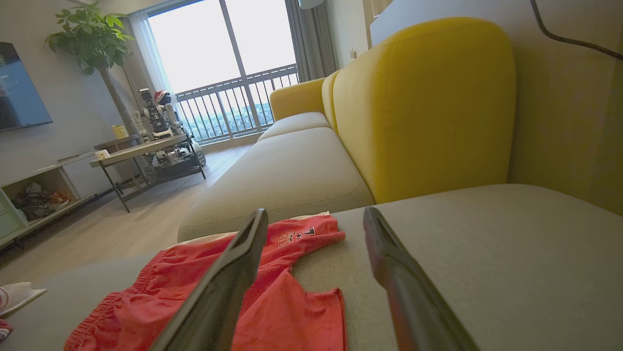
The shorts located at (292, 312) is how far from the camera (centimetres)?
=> I'd estimate 23.1 centimetres.
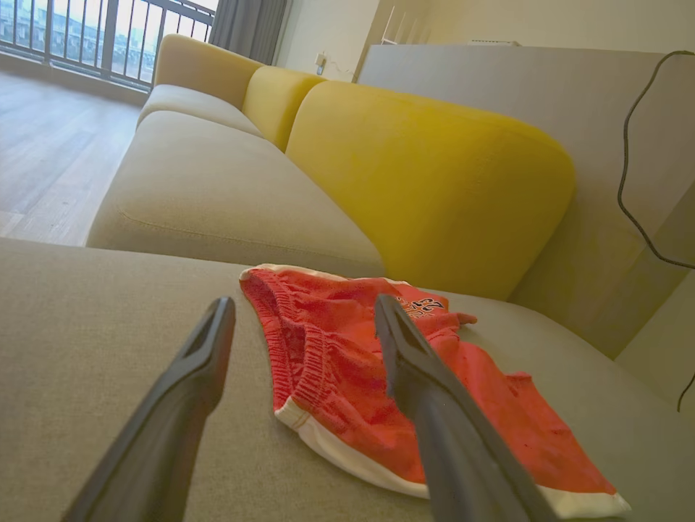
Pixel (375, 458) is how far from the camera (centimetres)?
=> I'd estimate 23.0 centimetres.
